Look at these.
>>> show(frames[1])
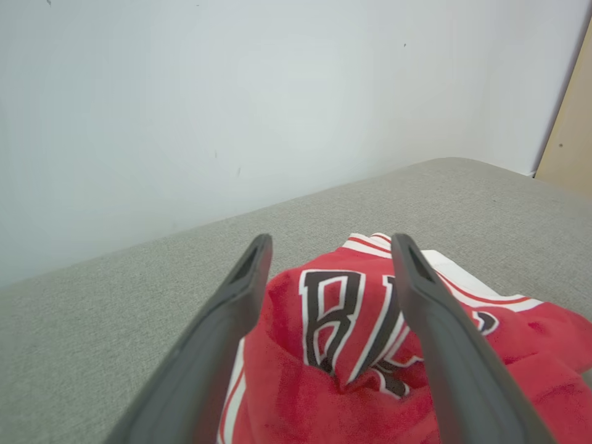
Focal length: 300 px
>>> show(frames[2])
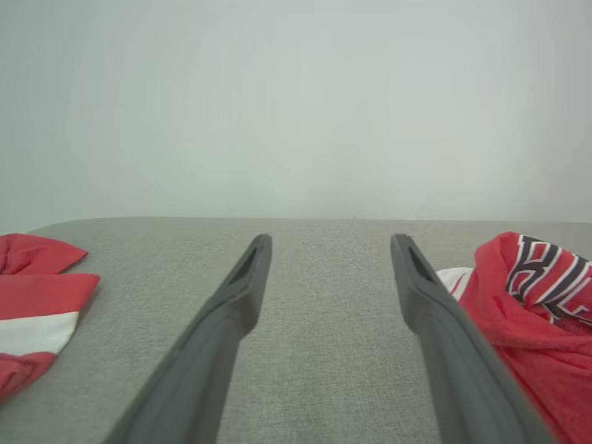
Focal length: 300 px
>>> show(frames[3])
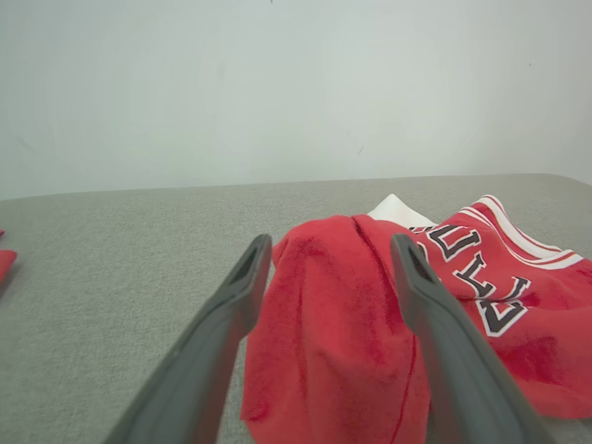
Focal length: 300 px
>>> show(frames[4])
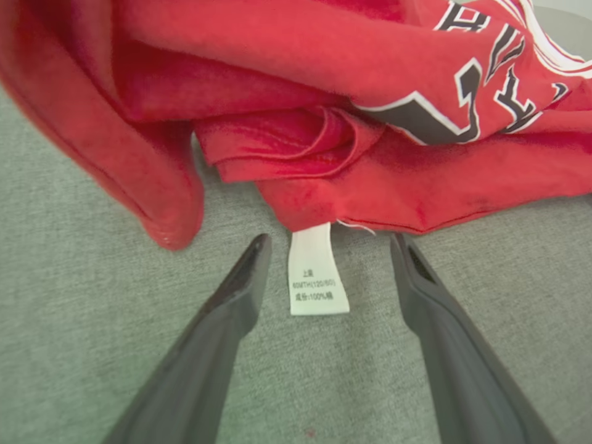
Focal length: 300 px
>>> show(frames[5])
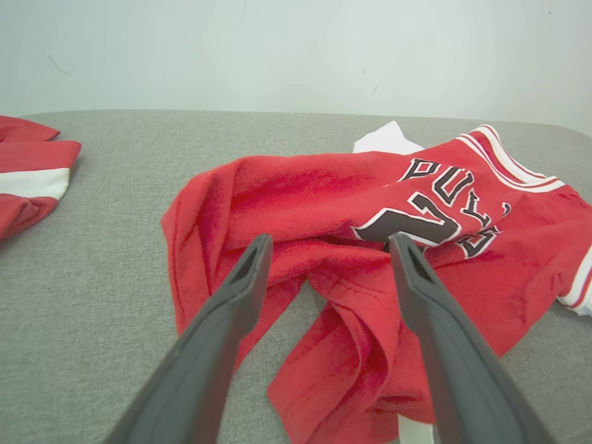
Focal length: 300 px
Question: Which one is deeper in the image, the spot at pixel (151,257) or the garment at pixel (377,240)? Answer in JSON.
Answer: {"result": "spot at pixel (151,257)"}

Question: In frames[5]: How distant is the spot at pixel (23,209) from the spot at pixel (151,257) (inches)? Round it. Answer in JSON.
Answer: {"result_in": 3}

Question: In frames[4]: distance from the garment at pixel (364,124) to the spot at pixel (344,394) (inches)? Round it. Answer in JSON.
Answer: {"result_in": 4}

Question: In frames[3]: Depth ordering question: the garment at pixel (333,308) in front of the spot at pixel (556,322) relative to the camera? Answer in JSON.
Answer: {"result": true}

